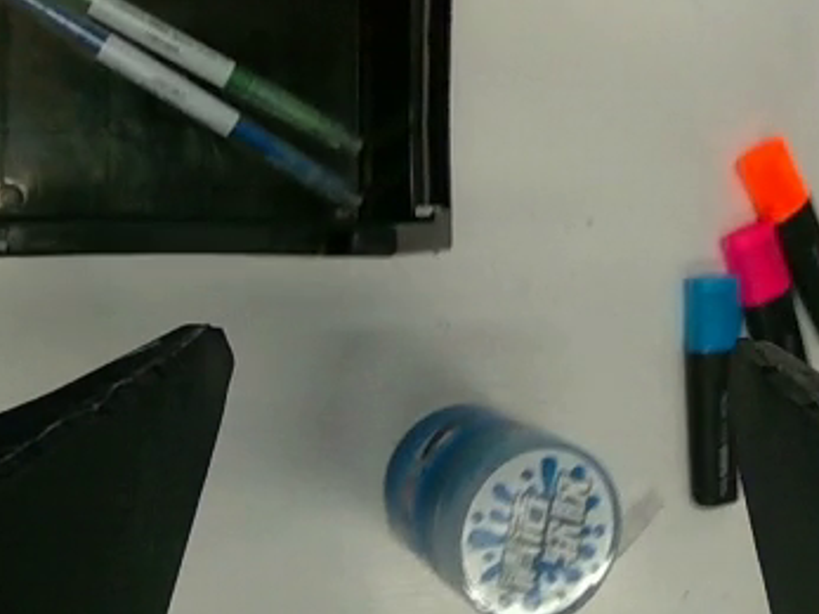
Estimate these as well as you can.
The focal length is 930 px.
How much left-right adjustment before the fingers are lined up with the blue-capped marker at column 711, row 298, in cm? right: 9.4 centimetres
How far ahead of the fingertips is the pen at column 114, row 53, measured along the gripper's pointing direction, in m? 0.157 metres
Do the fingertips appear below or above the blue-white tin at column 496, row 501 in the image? above
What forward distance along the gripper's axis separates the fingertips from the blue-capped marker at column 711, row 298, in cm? 16.2 centimetres
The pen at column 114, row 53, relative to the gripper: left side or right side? left
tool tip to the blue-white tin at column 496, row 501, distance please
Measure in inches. 6.6 inches
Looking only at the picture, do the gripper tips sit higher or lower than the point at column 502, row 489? higher
